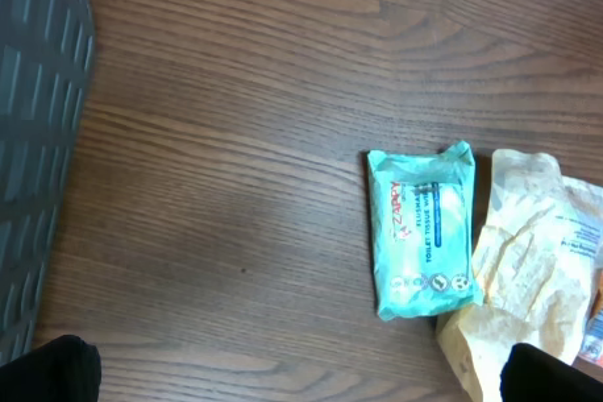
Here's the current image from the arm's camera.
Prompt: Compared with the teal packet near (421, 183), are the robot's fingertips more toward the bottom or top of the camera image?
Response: Bottom

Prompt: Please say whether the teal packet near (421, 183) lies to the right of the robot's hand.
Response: Yep

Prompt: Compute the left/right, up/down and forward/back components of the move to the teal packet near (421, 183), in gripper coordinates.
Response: Right: 8.9 cm, then down: 4.5 cm, then forward: 21.3 cm

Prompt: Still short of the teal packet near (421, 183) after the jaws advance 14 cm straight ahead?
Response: Yep

